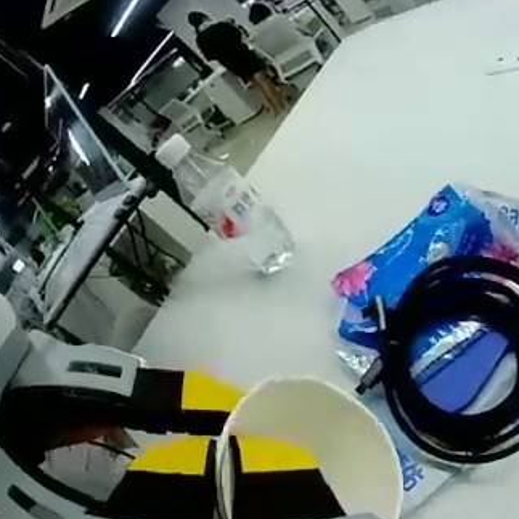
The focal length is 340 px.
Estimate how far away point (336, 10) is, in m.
3.61
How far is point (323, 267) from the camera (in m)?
0.32
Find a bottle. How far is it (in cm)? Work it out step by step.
Position in the image: (220, 196)
Endpoints: (207, 221), (247, 181)
Apparent size = √((247 - 207)² + (221 - 181)²) = 57 px
Actual size ≈ 5.5 cm
Depth = focal length × actual size / apparent size = 340 × 5.5 / 57 = 32.8 cm
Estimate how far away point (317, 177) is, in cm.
42.7
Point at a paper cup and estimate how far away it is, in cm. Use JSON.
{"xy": [299, 410], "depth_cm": 12.0}
